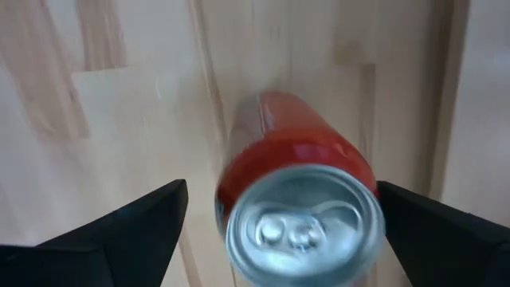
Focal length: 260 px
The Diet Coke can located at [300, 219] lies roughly 2cm from the fingertips.
